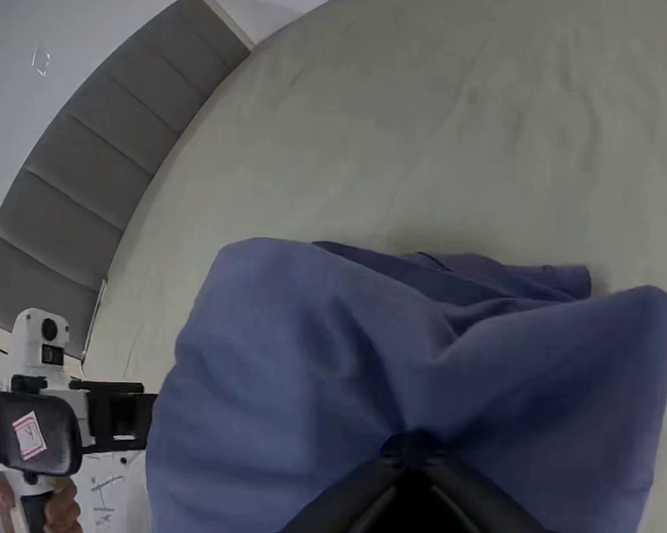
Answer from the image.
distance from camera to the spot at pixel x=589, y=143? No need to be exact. 12 centimeters, roughly.
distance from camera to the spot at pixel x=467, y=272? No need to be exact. 13 centimeters, roughly.
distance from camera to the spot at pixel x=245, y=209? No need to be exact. 29 centimeters, roughly.
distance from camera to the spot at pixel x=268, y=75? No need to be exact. 53 centimeters, roughly.
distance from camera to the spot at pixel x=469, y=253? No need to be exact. 14 centimeters, roughly.
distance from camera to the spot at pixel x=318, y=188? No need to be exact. 24 centimeters, roughly.
